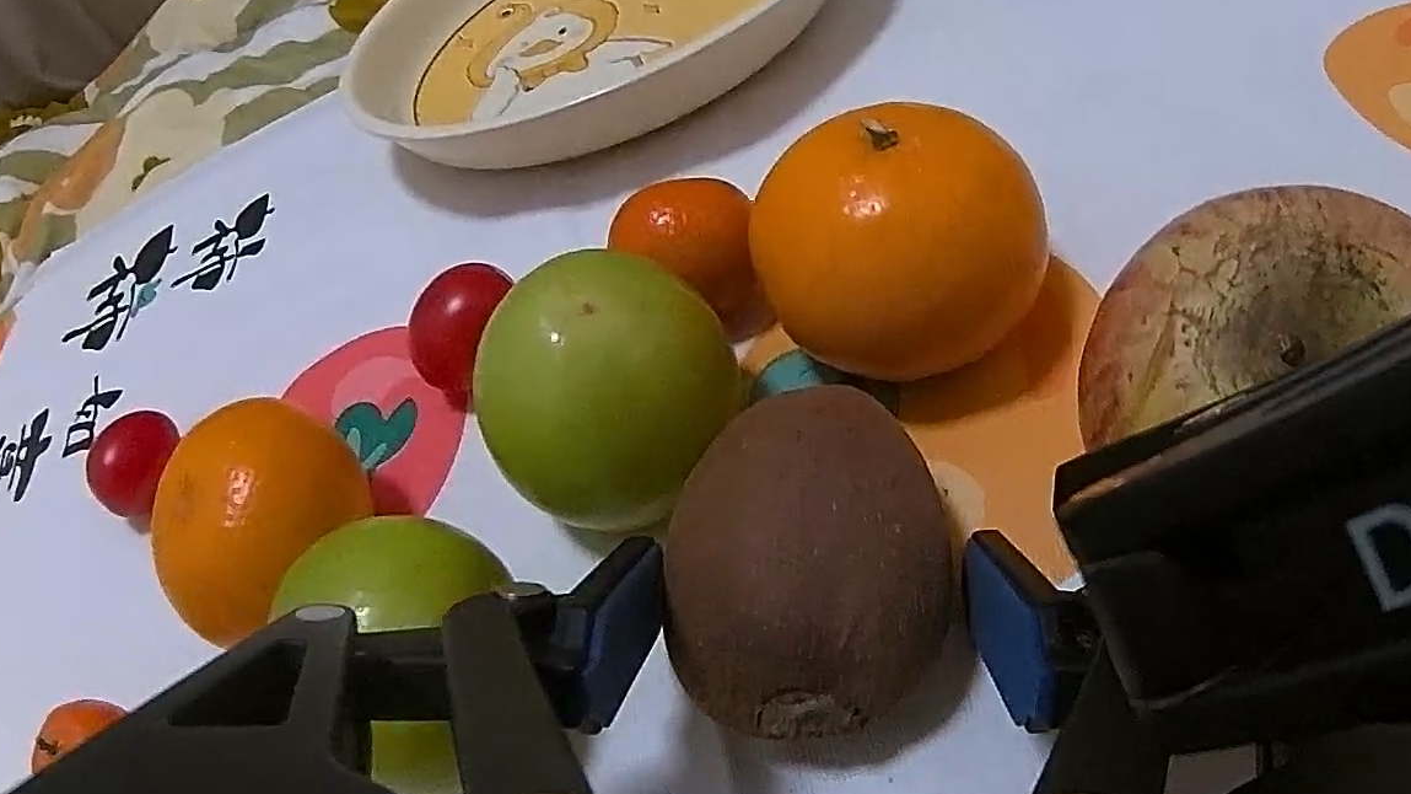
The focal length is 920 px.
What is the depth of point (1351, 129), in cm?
21.5
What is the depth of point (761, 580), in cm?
13.1
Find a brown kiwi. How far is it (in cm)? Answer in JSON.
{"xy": [809, 558], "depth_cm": 13.1}
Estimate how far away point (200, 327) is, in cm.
28.0
